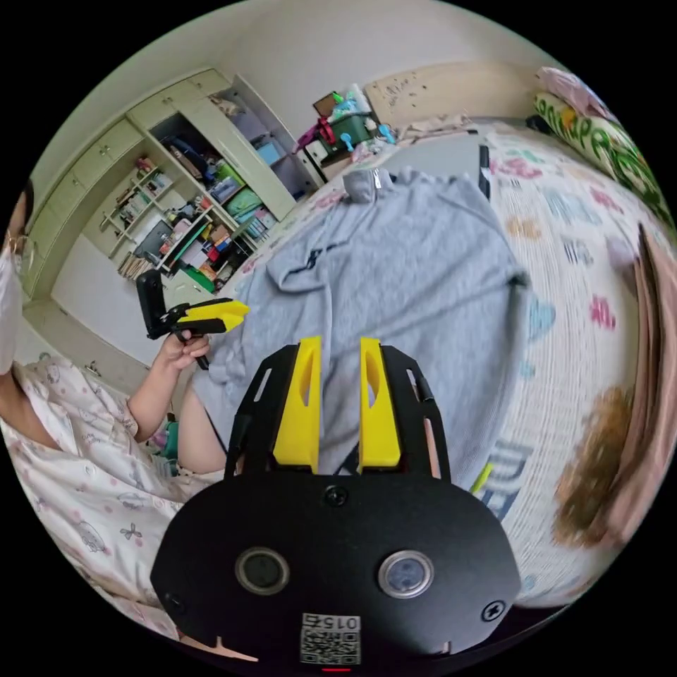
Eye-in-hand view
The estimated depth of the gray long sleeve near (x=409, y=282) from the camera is twenty-six centimetres.
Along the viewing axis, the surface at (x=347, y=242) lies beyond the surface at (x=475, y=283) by nineteen centimetres.
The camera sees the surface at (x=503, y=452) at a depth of thirteen centimetres.
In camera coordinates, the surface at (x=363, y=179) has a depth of forty-two centimetres.
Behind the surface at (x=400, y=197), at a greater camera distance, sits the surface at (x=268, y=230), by one hundred ninety centimetres.
